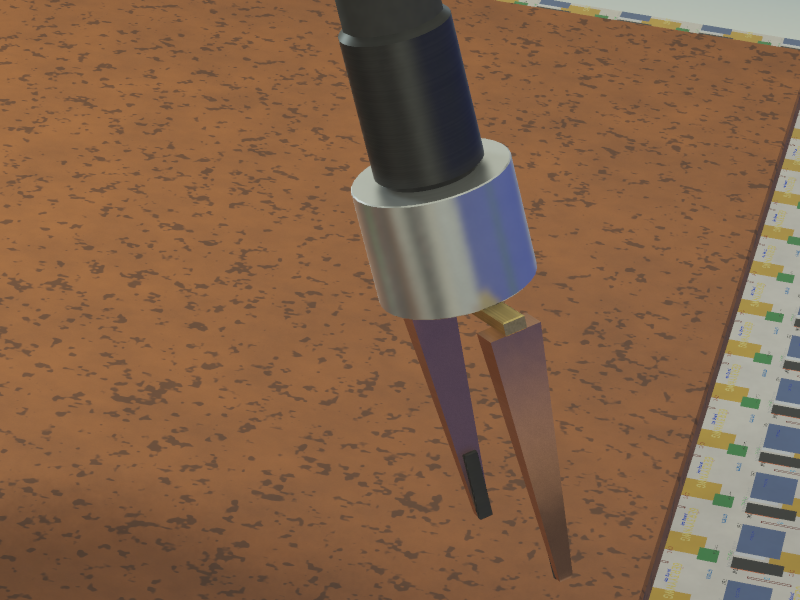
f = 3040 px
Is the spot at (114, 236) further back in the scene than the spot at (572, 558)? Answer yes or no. Yes.
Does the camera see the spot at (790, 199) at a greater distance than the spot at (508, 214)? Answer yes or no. Yes.
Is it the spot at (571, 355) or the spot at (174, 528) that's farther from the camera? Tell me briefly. I'd go with the spot at (571, 355).
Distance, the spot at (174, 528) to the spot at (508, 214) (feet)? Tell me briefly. Around 2.2 feet.
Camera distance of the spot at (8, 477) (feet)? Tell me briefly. 6.0 feet, roughly.
